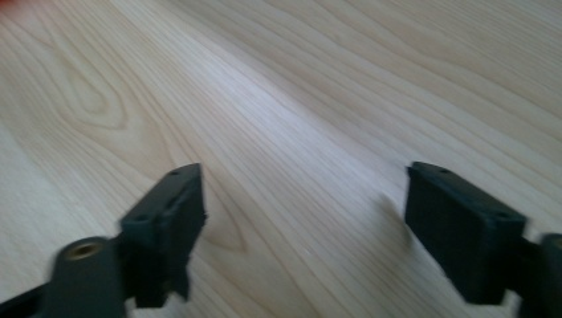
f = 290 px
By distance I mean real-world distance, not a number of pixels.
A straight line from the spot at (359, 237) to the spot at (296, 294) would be 3.0 cm long.
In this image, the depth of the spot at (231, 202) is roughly 11.3 cm.
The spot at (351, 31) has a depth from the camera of 14.4 cm.
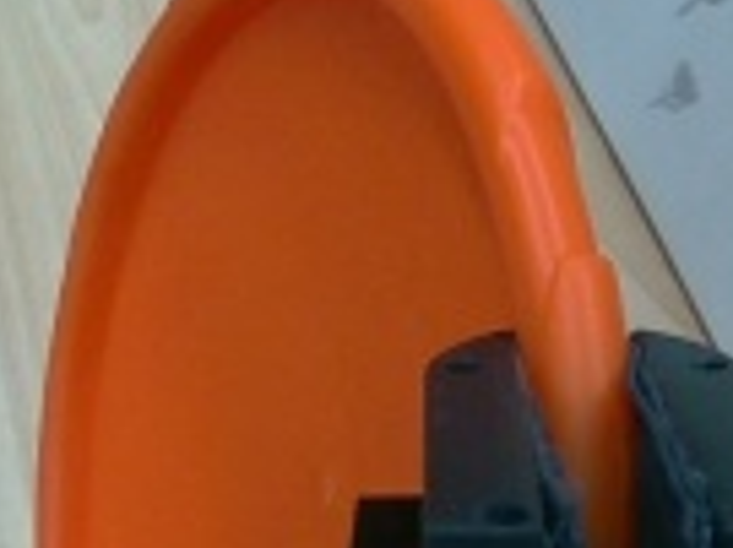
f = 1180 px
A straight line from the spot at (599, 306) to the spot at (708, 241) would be 21.6 cm long.
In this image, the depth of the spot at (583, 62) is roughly 35.3 cm.
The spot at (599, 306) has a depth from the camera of 10.1 cm.
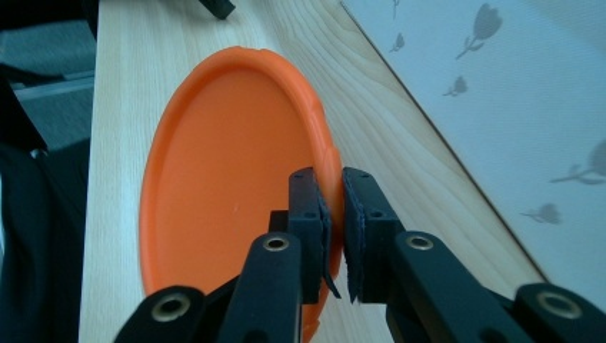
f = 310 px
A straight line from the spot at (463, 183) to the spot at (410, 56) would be 11.0 cm long.
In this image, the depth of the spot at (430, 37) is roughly 22.5 cm.
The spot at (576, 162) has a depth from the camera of 15.0 cm.
